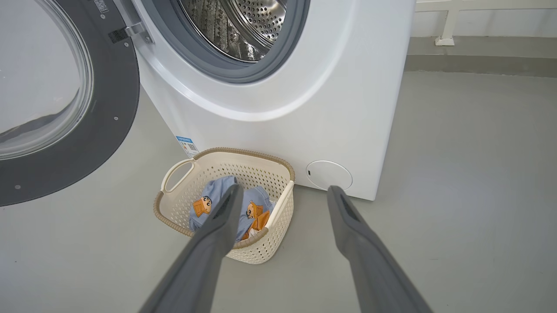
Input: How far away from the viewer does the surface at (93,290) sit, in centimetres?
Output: 47.9 centimetres
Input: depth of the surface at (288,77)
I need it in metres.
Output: 0.374 metres
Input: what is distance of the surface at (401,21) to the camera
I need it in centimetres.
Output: 23.8 centimetres
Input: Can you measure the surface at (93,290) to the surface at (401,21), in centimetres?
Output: 77.2 centimetres
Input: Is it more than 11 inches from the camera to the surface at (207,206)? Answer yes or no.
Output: Yes
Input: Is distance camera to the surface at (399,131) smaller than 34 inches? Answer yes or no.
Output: Yes
